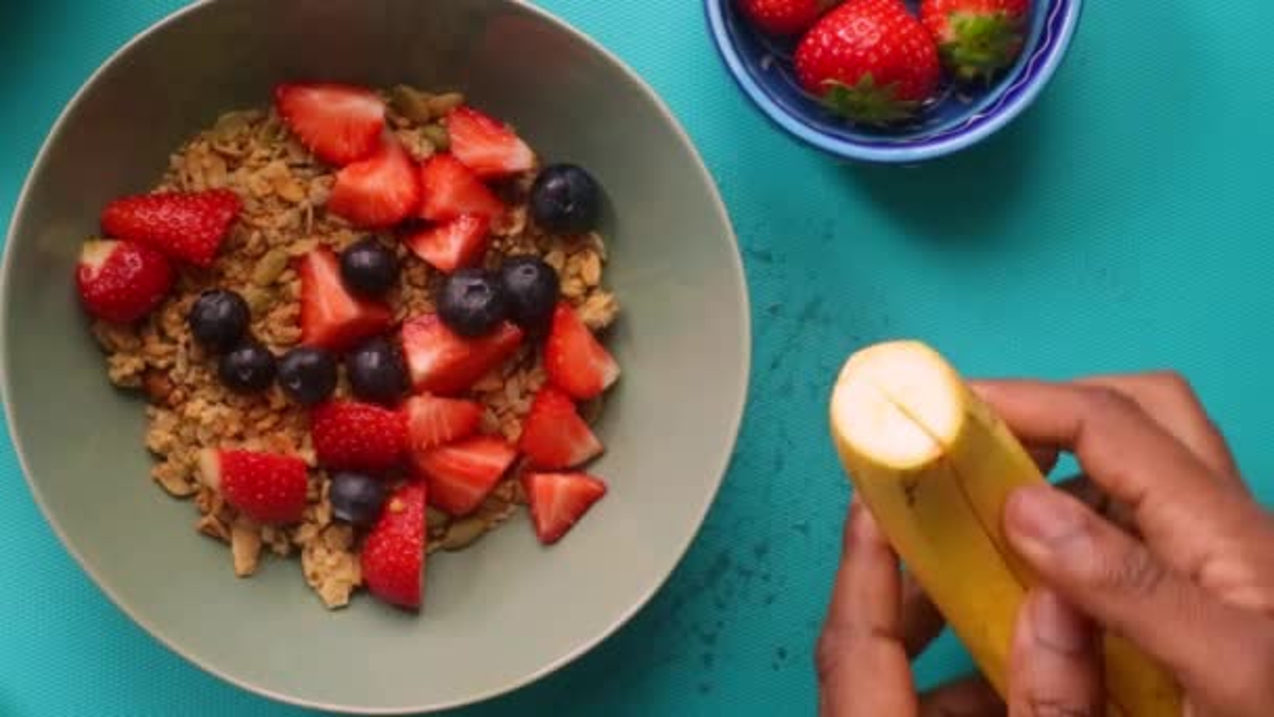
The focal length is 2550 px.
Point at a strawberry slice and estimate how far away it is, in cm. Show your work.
Pixel: (174, 223)
Edge pixels: (103, 221), (231, 223)
Size in the image = √((231 - 103)² + (223 - 221)²) = 128 px
Physical size ≈ 2.9 cm
Depth = focal length × physical size / size in the image = 2550 × 2.9 / 128 = 57.8 cm
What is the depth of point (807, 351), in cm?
61.7
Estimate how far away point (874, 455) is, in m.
0.476
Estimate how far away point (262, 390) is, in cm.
58.6
